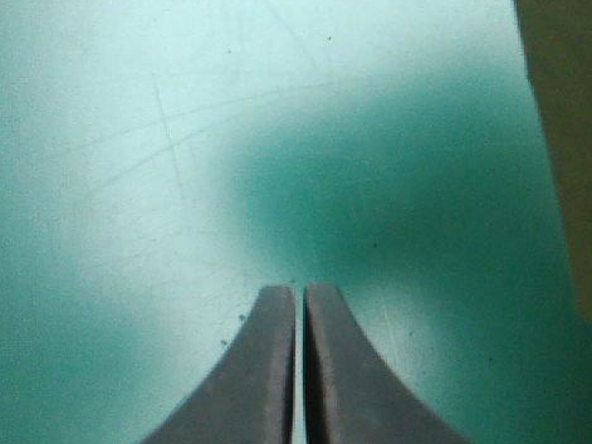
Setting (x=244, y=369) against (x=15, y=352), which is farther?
(x=15, y=352)

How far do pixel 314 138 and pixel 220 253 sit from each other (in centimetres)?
7.7

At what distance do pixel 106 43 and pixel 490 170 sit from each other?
217mm

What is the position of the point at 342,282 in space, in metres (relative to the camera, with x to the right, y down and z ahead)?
(0.023, 0.030, 0.317)

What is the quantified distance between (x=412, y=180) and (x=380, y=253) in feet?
0.147

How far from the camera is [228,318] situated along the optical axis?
0.979 ft

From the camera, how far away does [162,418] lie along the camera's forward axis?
285mm

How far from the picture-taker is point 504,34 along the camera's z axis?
36.4cm

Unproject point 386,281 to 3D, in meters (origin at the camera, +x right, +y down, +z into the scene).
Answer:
(0.047, 0.030, 0.324)

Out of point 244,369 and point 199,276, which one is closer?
point 244,369

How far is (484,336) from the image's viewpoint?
33.7cm

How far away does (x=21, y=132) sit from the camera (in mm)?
281

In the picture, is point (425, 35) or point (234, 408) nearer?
point (234, 408)

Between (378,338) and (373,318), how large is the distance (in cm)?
1.0

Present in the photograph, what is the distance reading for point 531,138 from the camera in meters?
0.360

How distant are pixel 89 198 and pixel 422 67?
192 mm

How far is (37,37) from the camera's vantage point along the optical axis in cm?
28.8

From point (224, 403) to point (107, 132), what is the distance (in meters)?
0.236

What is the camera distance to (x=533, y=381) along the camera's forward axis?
0.342m

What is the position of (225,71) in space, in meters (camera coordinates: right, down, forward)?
(-0.036, -0.077, 0.312)

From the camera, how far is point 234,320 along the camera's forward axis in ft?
0.981
